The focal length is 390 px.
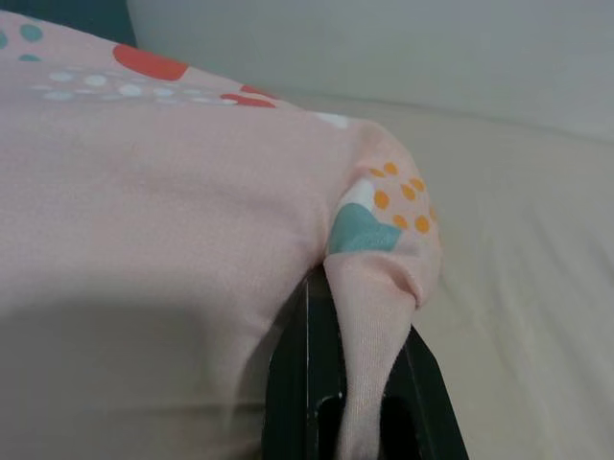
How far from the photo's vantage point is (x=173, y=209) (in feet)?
0.285

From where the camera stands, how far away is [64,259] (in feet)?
0.248

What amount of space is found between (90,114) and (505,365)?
434 millimetres

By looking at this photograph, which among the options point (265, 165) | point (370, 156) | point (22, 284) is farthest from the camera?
point (370, 156)

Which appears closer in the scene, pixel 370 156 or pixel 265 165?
pixel 265 165

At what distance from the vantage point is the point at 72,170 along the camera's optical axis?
8.4cm

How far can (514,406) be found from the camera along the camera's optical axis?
37.3 centimetres

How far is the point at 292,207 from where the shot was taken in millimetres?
100

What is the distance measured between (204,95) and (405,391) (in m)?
0.102

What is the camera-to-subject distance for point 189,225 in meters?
0.086

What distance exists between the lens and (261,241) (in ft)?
0.300

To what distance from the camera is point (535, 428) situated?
14.23 inches

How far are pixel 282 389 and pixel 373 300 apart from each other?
0.024 metres

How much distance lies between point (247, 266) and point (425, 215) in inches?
2.64

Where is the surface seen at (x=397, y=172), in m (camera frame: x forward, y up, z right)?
(0.131, 0.018, 0.030)

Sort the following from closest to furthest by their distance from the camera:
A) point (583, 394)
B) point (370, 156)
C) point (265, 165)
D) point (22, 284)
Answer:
point (22, 284) < point (265, 165) < point (370, 156) < point (583, 394)

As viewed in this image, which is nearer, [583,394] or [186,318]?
[186,318]

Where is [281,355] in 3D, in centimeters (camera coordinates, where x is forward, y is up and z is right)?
(7.2, -2.4, -0.5)

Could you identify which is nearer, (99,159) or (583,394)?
(99,159)

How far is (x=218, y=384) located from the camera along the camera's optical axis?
0.080 meters

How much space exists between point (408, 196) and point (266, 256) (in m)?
0.057

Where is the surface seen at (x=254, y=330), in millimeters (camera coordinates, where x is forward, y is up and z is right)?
(85, -22, -11)
